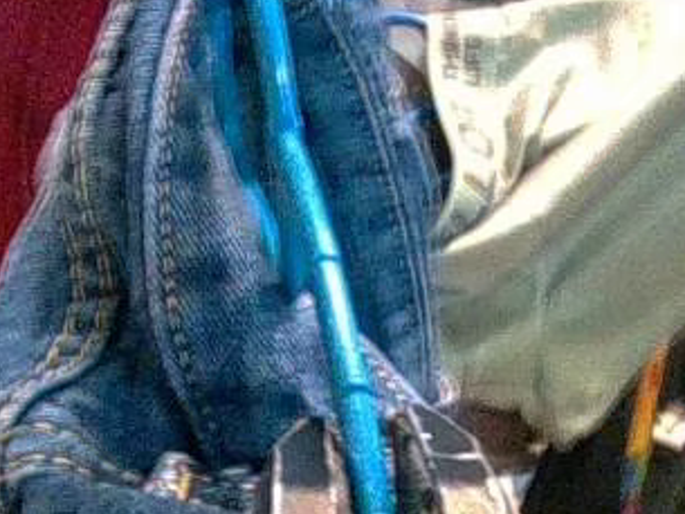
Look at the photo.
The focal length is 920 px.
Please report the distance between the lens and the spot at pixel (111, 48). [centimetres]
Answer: 16.3 cm
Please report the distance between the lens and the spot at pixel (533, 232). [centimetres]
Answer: 37.8 cm
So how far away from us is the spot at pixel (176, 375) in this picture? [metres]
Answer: 0.144 m
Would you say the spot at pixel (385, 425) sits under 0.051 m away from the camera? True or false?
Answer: False
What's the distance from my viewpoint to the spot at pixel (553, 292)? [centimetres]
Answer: 40.8 cm
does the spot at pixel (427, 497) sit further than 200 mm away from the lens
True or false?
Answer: False
